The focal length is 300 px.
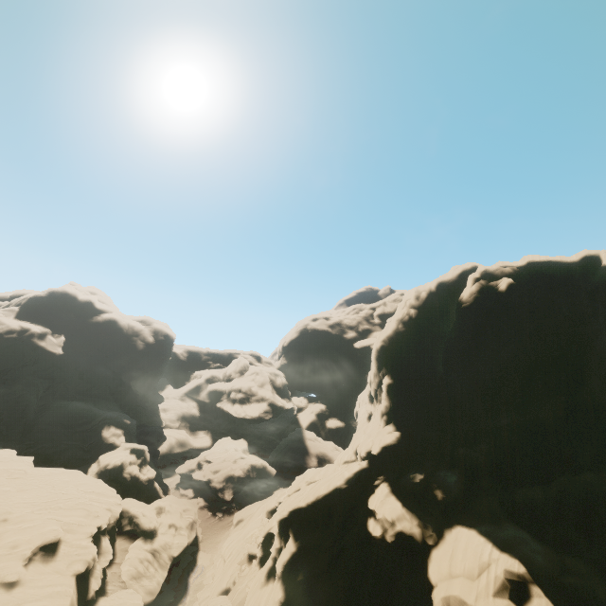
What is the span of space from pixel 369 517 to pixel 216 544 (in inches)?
1273

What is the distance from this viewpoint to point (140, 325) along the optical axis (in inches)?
3127

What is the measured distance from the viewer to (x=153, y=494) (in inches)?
1935

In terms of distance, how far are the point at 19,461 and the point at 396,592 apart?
45689 millimetres

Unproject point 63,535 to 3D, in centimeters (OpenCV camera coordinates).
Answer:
(-2333, 2268, 2956)

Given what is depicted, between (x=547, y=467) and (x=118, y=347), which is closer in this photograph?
(x=547, y=467)

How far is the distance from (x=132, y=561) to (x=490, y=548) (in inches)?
1492

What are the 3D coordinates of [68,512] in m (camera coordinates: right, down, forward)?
(-24.77, 22.17, 32.03)

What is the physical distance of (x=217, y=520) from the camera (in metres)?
52.4

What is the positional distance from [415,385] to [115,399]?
63461 millimetres

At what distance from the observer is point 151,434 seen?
6381 centimetres

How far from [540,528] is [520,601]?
6407 mm

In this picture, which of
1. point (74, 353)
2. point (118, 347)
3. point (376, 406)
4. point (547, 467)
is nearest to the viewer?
point (547, 467)

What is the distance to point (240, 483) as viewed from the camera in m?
59.9

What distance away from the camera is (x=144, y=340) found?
75812 millimetres

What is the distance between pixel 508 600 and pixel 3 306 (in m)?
90.6

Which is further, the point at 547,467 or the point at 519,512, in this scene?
the point at 547,467

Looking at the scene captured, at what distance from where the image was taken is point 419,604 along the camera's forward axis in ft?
73.1

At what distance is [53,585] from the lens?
2536cm

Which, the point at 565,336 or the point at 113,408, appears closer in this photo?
the point at 565,336

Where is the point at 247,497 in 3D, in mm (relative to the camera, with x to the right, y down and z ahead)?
(-10974, 38551, 60031)

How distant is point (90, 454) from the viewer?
50.4 meters

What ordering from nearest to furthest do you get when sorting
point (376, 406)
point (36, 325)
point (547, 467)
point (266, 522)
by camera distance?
point (547, 467) < point (376, 406) < point (266, 522) < point (36, 325)
